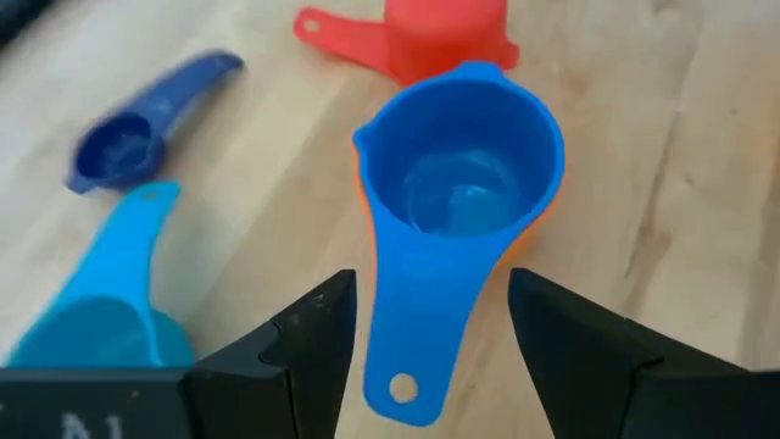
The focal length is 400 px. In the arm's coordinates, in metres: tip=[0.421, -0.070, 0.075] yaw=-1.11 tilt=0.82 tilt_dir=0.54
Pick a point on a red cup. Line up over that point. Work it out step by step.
Red cup: pixel (434, 34)
Spot straight below the gripper: (431, 322)
Offset right in the picture ≈ 0.009 m
Offset up in the picture ≈ 0.154 m
Picture right, in the arm's axes = (cos(yaw), sin(yaw)) = (cos(-1.11), sin(-1.11)) = (0.445, -0.896)
Picture up, in the arm's axes = (-sin(yaw), cos(yaw)) = (0.896, 0.445)
Move = offset right × picture right + offset up × picture up = 0.009 × (0.445, -0.896) + 0.154 × (0.896, 0.445) = (0.142, 0.060) m
Target = tip + move = (0.421, -0.070) + (0.142, 0.060) = (0.563, -0.010) m
Distance to move = √(0.142² + 0.060²) = 0.154 m
Lined up before moving (within 0.02 m)? 0.154 ≥ 0.02, so no
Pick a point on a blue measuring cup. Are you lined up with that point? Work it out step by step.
Blue measuring cup: pixel (458, 146)
Spot straight below the gripper: (431, 322)
Offset right in the picture ≈ 0.019 m
Offset up in the picture ≈ 0.094 m
Picture right, in the arm's axes = (cos(yaw), sin(yaw)) = (cos(-1.11), sin(-1.11)) = (0.445, -0.896)
Picture up, in the arm's axes = (-sin(yaw), cos(yaw)) = (0.896, 0.445)
Move = offset right × picture right + offset up × picture up = 0.019 × (0.445, -0.896) + 0.094 × (0.896, 0.445) = (0.093, 0.025) m
Target = tip + move = (0.421, -0.070) + (0.093, 0.025) = (0.514, -0.045) m
Distance to move = √(0.093² + 0.025²) = 0.096 m
Lined up (within 0.02 m)? 0.096 ≥ 0.02, so no
